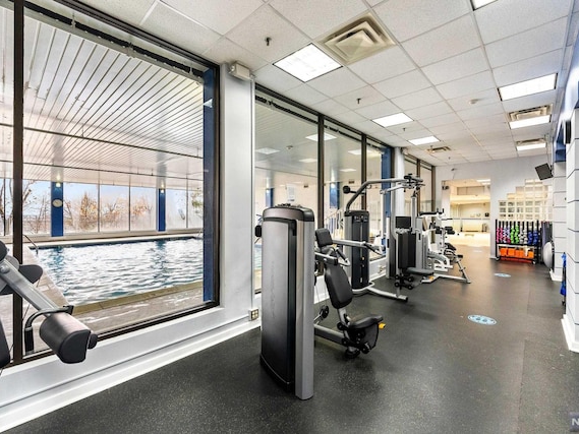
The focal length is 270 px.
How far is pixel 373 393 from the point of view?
2135mm

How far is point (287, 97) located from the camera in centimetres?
410

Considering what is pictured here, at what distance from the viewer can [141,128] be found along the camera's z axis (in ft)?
20.0

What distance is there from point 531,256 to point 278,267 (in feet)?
27.6

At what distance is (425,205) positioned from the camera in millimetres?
9716

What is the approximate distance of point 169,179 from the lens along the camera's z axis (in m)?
12.7

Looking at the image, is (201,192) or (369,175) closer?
(201,192)

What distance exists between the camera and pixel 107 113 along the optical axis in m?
5.18

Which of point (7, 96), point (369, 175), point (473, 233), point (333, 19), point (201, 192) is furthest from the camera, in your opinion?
point (473, 233)

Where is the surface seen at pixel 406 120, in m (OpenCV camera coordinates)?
(2.13, -1.76, 4.98)

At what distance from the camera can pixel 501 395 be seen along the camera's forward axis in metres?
2.10

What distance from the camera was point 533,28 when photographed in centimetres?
249

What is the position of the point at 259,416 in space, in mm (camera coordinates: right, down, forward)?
(-205, 1384, 1905)

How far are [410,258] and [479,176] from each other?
18.3 ft

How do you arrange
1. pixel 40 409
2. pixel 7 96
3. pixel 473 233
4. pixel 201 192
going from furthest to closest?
pixel 473 233 > pixel 7 96 > pixel 201 192 > pixel 40 409

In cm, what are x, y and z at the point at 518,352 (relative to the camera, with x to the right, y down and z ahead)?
(232, 137, 276)

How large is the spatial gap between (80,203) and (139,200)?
234cm

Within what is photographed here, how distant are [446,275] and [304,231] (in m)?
5.04

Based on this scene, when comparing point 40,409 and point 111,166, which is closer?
point 40,409

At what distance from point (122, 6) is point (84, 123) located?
4.56 meters

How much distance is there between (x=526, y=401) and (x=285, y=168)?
8939mm

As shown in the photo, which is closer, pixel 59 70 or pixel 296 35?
pixel 296 35

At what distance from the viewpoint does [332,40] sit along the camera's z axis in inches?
107
